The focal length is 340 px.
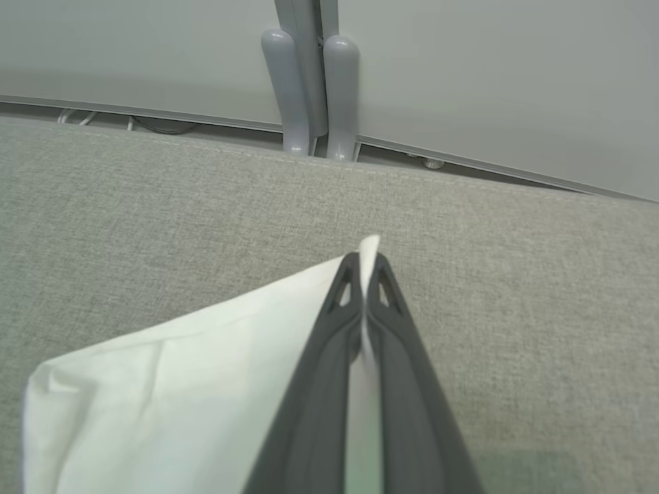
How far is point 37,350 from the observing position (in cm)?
14.2

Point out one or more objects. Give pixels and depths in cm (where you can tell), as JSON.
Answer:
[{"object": "white sleeve", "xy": [204, 371]}, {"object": "post", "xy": [310, 76], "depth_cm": 39.2}]

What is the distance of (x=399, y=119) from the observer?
43.4 centimetres

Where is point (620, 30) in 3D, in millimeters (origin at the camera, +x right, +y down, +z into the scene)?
(261, -197, 261)

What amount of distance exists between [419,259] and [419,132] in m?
0.35

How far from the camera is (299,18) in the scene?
33.8cm

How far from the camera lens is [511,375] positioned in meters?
0.13

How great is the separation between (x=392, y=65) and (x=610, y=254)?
0.990 ft

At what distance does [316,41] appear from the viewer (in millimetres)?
359

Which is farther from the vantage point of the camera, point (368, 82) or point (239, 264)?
point (368, 82)

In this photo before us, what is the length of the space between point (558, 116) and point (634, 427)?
36.7 cm

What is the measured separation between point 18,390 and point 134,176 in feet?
0.34

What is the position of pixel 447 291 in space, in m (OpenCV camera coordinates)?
(0.053, 0.020, 0.147)

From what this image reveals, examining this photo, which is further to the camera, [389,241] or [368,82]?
[368,82]

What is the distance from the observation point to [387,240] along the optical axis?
0.16m

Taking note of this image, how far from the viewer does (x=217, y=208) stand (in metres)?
0.17

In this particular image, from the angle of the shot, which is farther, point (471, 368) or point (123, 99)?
point (123, 99)

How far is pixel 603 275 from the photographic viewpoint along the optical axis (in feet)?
0.49
